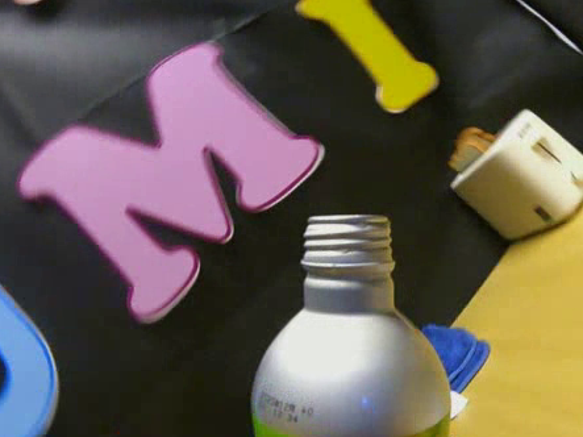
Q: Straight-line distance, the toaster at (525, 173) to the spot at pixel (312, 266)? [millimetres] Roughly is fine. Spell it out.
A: Five hundred one millimetres
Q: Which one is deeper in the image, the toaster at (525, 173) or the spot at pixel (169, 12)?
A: The spot at pixel (169, 12)
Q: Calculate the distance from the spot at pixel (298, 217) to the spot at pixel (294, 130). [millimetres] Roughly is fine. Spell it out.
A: One hundred thirty-six millimetres
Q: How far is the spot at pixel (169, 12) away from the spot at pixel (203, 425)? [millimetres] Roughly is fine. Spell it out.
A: Six hundred seventy-eight millimetres
